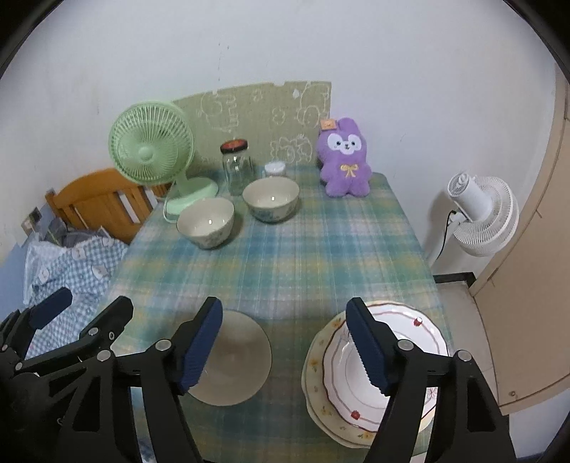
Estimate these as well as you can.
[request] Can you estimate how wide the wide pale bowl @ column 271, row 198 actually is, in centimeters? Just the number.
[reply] 11.7
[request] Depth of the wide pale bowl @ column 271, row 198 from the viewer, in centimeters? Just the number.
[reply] 50.1
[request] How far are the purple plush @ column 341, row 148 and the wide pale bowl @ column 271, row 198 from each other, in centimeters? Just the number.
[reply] 21.6
